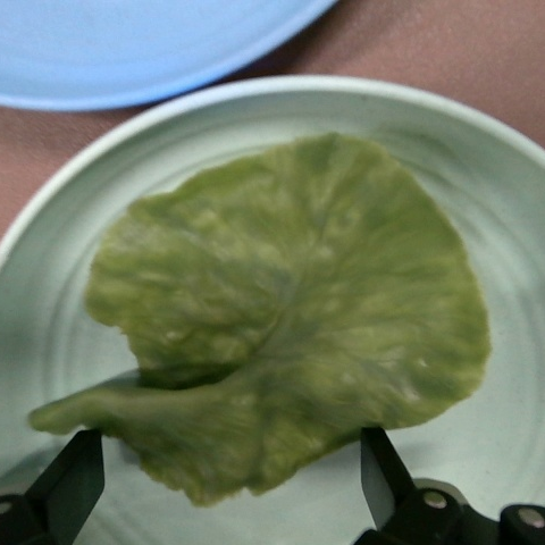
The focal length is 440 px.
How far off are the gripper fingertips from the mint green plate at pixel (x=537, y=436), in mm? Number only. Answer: 101
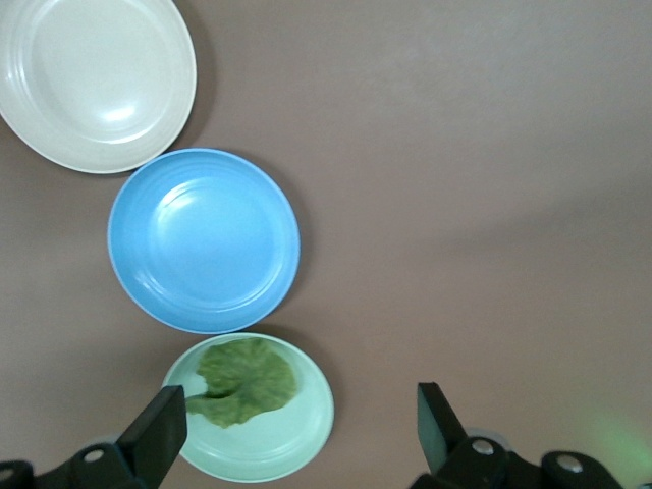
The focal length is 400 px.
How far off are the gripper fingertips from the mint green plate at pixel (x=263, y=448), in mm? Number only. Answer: 382
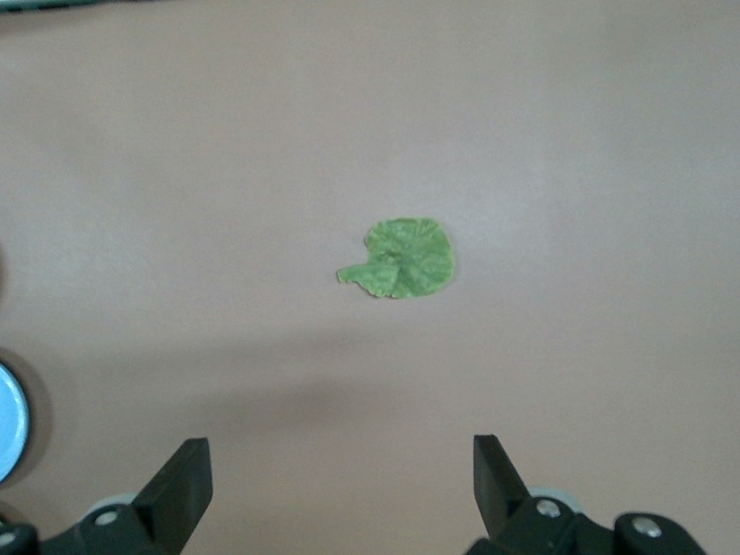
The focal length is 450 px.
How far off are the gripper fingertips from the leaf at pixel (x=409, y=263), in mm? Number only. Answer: 420
